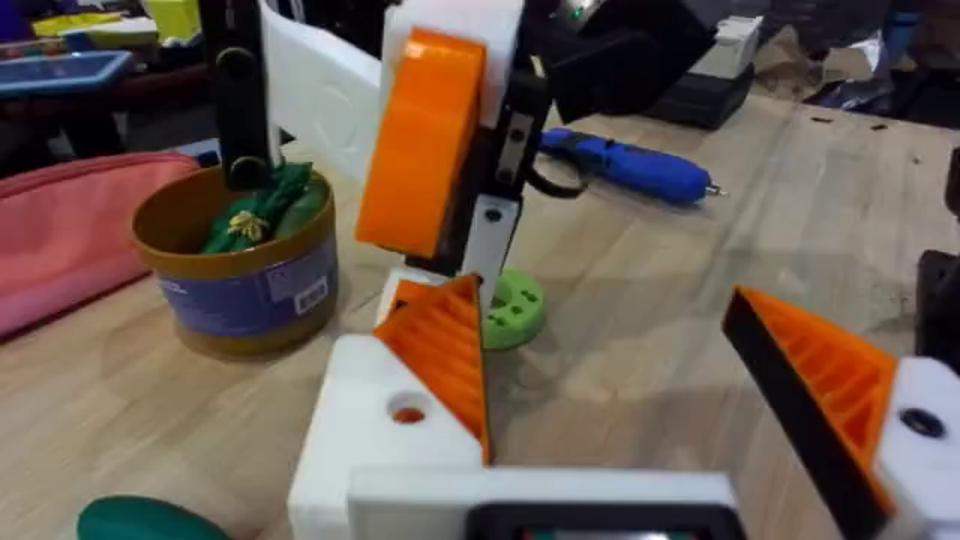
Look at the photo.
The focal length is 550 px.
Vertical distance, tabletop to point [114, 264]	2 cm
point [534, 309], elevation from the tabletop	2 cm
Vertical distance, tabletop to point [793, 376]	21 cm
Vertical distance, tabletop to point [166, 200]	9 cm
